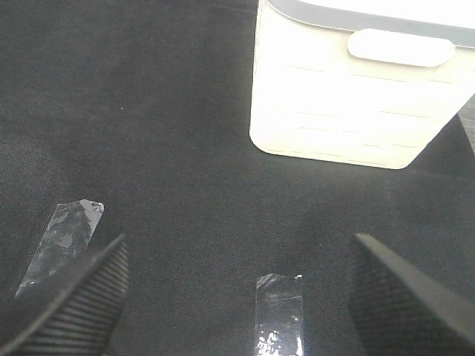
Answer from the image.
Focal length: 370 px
Measured only along the gripper's pointing direction, how far away from the fingertips is the white bin at pixel 356,89? I need it in cm. Answer in JSON.
=> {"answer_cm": 26.5}
Give the up/down error between the gripper's forward axis and the white bin at pixel 356,89, measured in the wrist camera view. I need it in cm. Answer in JSON. Use signs: + is down.
=> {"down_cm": -1.1}
Relative to the gripper, how far over to the left or right is the white bin at pixel 356,89? I need it in cm. Answer in JSON. Positive means right.
=> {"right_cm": 12.2}
